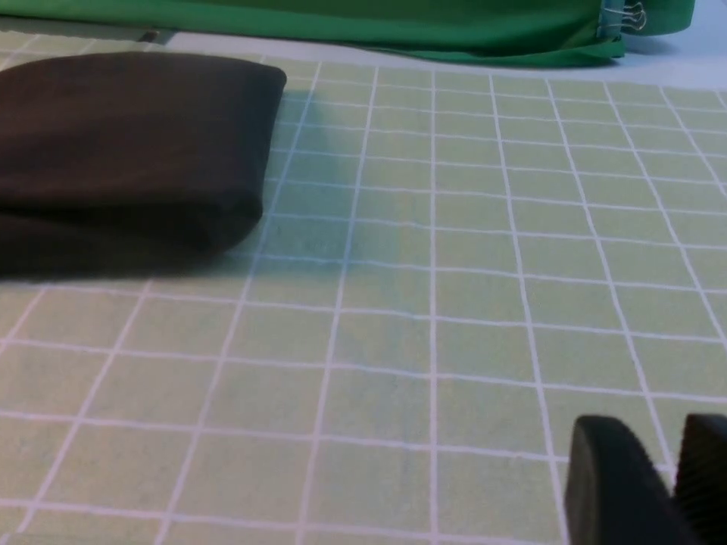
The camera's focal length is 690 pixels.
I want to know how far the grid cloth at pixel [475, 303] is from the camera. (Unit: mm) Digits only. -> 335
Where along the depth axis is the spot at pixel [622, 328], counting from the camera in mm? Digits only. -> 322
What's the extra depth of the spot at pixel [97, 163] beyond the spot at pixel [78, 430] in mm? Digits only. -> 69
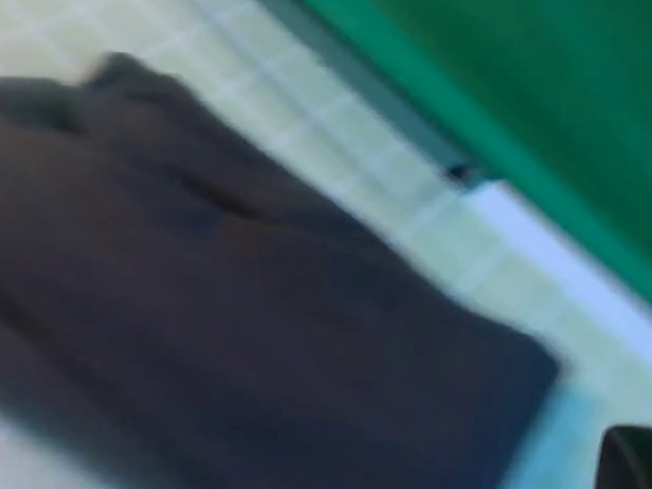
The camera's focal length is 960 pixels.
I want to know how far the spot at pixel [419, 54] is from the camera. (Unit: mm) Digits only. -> 703
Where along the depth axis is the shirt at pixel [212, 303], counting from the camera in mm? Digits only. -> 458
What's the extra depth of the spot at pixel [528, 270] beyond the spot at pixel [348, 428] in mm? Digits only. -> 209
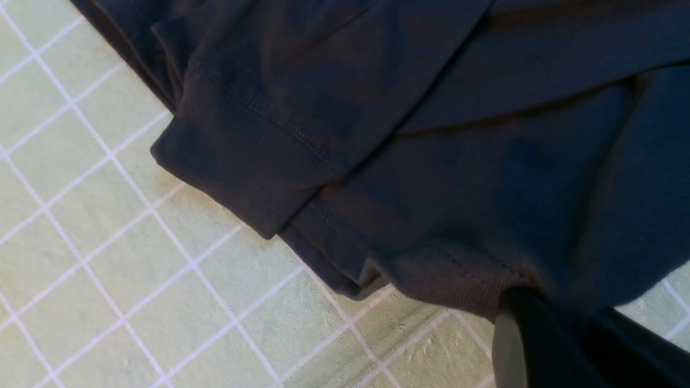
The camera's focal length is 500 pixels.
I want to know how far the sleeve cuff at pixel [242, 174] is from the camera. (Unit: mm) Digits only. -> 268
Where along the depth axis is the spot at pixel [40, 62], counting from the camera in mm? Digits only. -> 297
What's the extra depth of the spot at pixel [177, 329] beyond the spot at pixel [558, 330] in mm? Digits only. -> 175
